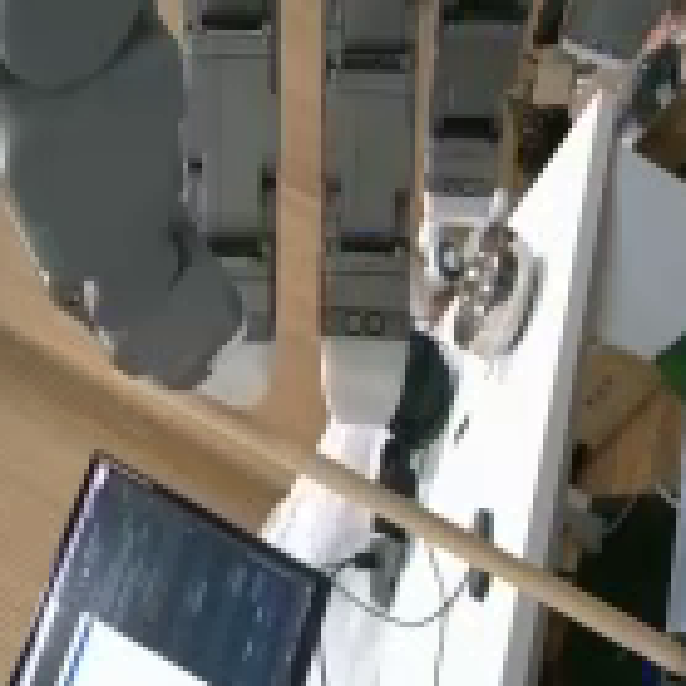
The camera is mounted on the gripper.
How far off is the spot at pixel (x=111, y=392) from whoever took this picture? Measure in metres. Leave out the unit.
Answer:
2.5
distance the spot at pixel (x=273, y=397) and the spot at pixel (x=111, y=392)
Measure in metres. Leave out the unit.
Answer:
0.6
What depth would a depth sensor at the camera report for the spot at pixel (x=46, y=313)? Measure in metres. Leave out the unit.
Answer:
2.4
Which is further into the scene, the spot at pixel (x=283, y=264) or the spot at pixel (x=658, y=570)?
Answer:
spot at pixel (x=283, y=264)
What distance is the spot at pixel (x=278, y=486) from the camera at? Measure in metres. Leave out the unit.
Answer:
2.5
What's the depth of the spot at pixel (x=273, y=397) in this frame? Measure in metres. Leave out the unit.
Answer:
2.5
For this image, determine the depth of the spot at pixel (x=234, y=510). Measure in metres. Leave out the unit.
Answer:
2.6
